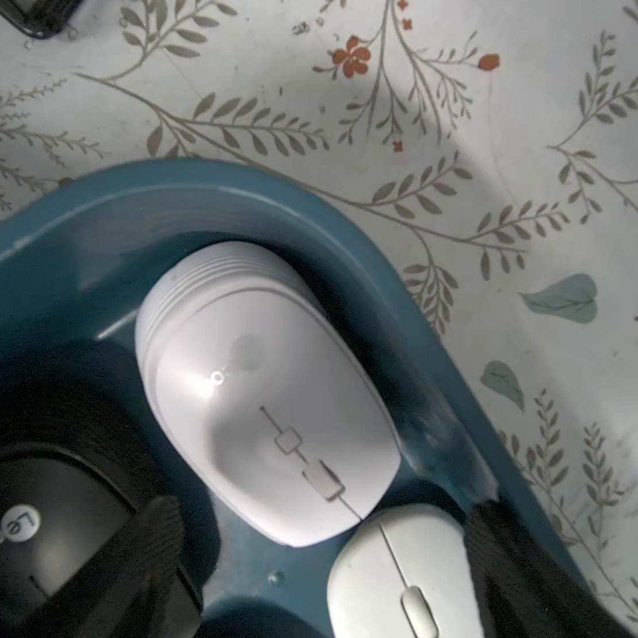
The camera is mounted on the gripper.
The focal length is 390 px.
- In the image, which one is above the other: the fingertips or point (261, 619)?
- the fingertips
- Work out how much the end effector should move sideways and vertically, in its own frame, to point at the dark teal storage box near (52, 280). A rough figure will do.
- left: 6 centimetres / up: 5 centimetres
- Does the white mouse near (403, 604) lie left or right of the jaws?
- right
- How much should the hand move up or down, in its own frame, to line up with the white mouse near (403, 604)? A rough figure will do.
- down: 5 centimetres
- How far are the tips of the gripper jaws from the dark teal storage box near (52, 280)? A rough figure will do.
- roughly 8 centimetres
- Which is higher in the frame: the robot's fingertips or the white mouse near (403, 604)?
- the robot's fingertips
